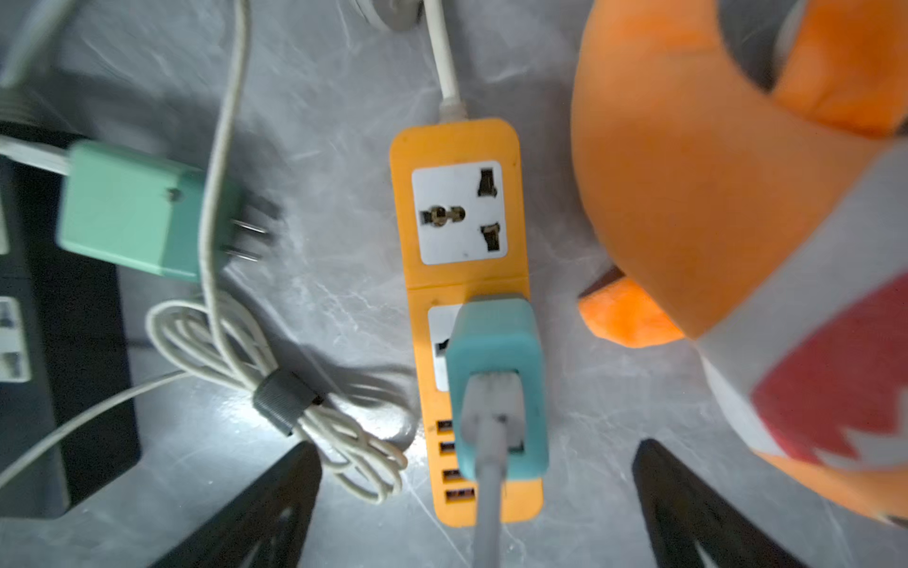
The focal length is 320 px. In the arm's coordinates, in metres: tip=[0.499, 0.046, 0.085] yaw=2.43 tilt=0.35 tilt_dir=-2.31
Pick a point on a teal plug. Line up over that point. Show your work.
Teal plug: at (496, 339)
Spot straight below the gripper: (469, 457)
Gap right in the picture ≈ 0.007 m
Gap up in the picture ≈ 0.035 m
Picture right, in the arm's axes = (cos(yaw), sin(yaw)) = (cos(2.43), sin(2.43)) = (-0.757, 0.653)
Picture up, in the arm's axes = (-sin(yaw), cos(yaw)) = (-0.653, -0.757)
Move = gap right · picture right + gap up · picture up = 0.007 · (-0.757, 0.653) + 0.035 · (-0.653, -0.757) = (-0.028, -0.022) m
Target = tip + move = (0.499, 0.046) + (-0.028, -0.022) = (0.471, 0.024) m
Length of the move = √((-0.028)² + (-0.022)²) = 0.036 m
Lined up before moving (within 0.02 m)? 0.036 ≥ 0.02, so no
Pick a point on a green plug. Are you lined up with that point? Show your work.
Green plug: at (133, 216)
Spot straight below the gripper: (469, 457)
Gap right in the picture ≈ -0.127 m
Gap up in the picture ≈ 0.068 m
Picture right, in the arm's axes = (cos(yaw), sin(yaw)) = (cos(2.43), sin(2.43)) = (-0.757, 0.653)
Picture up, in the arm's axes = (-sin(yaw), cos(yaw)) = (-0.653, -0.757)
Move = gap right · picture right + gap up · picture up = -0.127 · (-0.757, 0.653) + 0.068 · (-0.653, -0.757) = (0.052, -0.134) m
Target = tip + move = (0.499, 0.046) + (0.052, -0.134) = (0.551, -0.088) m
Length of the move = √(0.052² + (-0.134)²) = 0.144 m
Lined up (within 0.02 m)? 0.144 ≥ 0.02, so no
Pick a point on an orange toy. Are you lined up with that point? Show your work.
Orange toy: at (712, 197)
Spot straight below the gripper: (469, 457)
Gap right in the picture ≈ 0.073 m
Gap up in the picture ≈ 0.073 m
Picture right, in the arm's axes = (cos(yaw), sin(yaw)) = (cos(2.43), sin(2.43)) = (-0.757, 0.653)
Picture up, in the arm's axes = (-sin(yaw), cos(yaw)) = (-0.653, -0.757)
Move = gap right · picture right + gap up · picture up = 0.073 · (-0.757, 0.653) + 0.073 · (-0.653, -0.757) = (-0.103, -0.008) m
Target = tip + move = (0.499, 0.046) + (-0.103, -0.008) = (0.396, 0.038) m
Length of the move = √((-0.103)² + (-0.008)²) = 0.103 m
Lined up (within 0.02 m)? 0.103 ≥ 0.02, so no
